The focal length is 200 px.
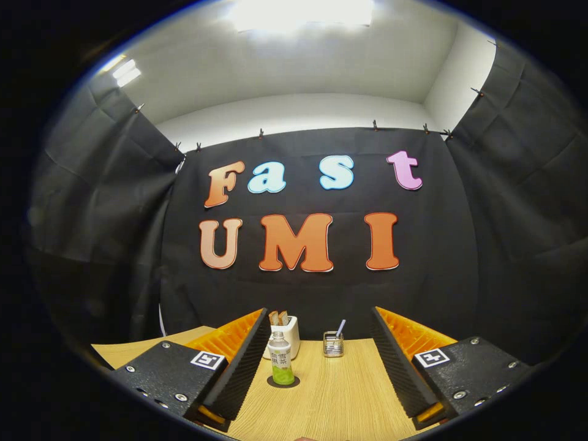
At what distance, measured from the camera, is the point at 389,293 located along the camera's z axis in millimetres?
748

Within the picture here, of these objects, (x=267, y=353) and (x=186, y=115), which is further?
(x=186, y=115)

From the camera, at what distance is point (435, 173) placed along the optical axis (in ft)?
3.031

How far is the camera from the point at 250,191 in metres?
1.109

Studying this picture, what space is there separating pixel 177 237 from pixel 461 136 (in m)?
1.984

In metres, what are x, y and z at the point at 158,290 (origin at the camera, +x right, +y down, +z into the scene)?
(-0.864, 0.477, 0.967)

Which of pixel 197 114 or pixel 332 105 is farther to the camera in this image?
pixel 197 114

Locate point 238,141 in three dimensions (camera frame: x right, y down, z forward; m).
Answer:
(-0.432, -0.680, 1.365)

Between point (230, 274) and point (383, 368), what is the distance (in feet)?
2.689

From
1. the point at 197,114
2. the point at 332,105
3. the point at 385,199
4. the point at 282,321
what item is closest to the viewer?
the point at 282,321

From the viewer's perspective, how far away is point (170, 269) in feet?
3.389

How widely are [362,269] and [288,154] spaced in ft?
2.835

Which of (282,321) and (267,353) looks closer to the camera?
(267,353)

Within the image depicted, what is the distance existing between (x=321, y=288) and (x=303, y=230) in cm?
31.3

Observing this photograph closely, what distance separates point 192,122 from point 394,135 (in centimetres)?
251.9

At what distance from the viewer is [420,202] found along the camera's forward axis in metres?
0.880

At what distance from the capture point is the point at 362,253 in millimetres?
839

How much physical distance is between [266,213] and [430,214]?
84.1cm

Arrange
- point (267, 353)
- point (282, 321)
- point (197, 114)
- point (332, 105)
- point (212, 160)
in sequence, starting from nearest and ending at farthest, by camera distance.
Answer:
1. point (267, 353)
2. point (282, 321)
3. point (212, 160)
4. point (332, 105)
5. point (197, 114)

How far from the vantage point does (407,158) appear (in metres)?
1.001

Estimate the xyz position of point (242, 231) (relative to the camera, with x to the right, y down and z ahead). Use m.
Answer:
(-0.264, 0.061, 1.008)

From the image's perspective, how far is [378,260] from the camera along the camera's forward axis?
2.668 feet

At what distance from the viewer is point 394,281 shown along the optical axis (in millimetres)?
763
